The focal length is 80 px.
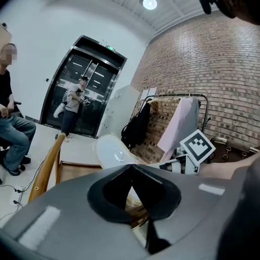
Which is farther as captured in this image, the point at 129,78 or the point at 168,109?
the point at 129,78

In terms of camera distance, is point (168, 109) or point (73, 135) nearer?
point (168, 109)

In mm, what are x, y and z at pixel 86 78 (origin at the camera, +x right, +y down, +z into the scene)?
(-1094, -1273, 1537)

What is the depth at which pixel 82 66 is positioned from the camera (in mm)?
1862

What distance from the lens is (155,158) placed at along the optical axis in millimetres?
1174

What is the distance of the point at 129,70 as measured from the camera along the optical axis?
2568 mm

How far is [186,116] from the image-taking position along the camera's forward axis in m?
0.517

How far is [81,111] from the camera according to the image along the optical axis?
2297 millimetres

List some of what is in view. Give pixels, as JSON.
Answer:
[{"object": "slipper", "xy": [111, 149]}]

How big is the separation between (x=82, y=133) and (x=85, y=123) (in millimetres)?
361

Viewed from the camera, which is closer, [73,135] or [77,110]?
[77,110]

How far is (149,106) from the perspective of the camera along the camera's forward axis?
112.9cm

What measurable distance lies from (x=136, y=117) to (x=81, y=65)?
266.9 cm

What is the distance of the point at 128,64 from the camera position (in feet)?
8.109

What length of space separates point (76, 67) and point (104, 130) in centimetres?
235.9

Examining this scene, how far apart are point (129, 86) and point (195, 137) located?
6.646 feet

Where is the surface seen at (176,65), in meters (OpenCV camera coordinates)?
(0.986, -1.364, 1.172)

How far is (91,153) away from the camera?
1683mm
